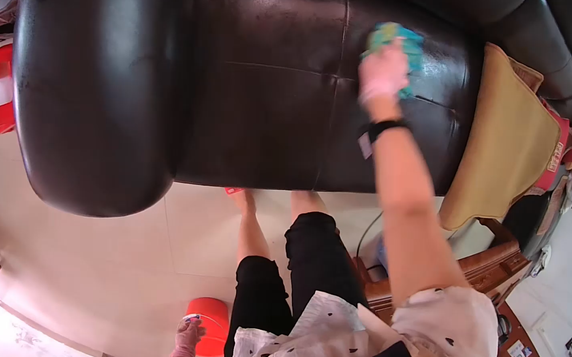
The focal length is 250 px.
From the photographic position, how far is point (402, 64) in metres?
0.428

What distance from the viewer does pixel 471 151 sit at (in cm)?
57.1

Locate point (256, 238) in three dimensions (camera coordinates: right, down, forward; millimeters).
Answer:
(-99, 204, 820)

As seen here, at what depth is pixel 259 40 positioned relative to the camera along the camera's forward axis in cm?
42.5

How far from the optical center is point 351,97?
1.689ft

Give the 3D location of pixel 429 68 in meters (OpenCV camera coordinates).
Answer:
(0.358, -0.259, 0.486)

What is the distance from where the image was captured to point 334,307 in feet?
1.474

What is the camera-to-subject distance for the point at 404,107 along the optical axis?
514 mm

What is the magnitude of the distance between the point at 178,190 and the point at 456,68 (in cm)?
106.4

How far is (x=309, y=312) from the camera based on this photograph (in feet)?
1.473

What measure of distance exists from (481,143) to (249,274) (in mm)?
794

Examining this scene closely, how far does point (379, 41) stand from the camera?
412mm

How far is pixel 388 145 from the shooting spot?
1.264ft

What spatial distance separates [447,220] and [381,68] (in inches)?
22.17

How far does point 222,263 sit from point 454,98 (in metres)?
1.198

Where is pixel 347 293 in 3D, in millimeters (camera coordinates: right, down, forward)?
(132, 240, 466)
